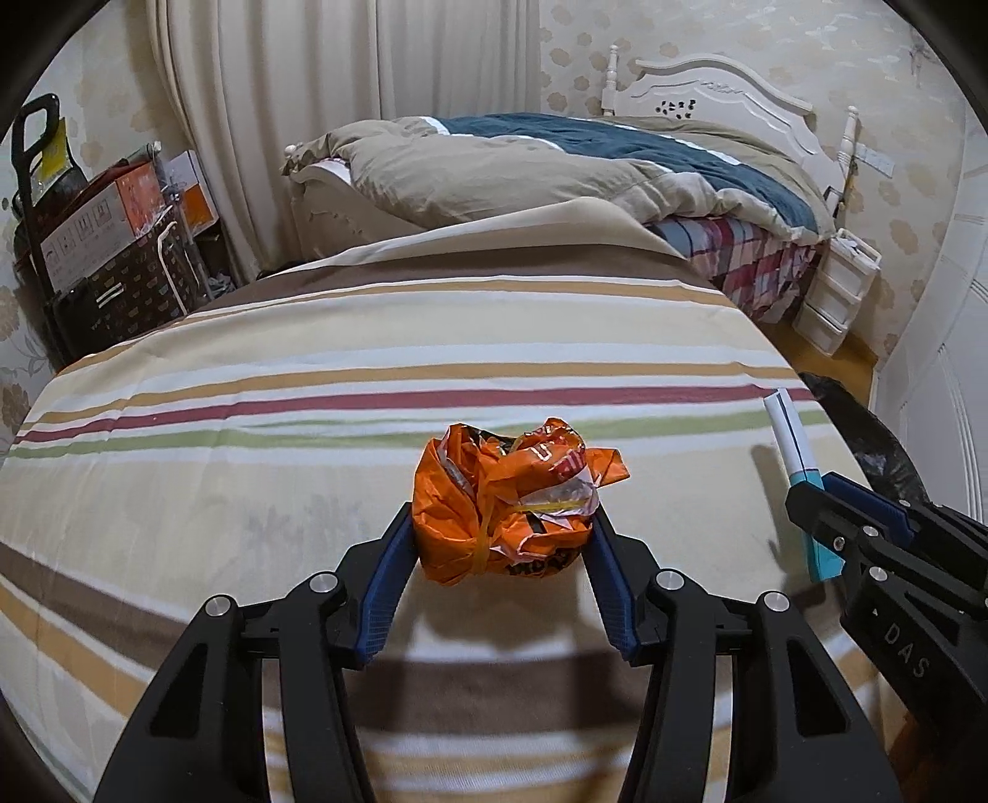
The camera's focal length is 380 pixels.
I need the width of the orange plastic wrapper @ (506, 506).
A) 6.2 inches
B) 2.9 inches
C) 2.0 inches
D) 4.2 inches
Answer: C
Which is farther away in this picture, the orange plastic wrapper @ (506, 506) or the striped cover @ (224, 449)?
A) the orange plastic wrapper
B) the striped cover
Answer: B
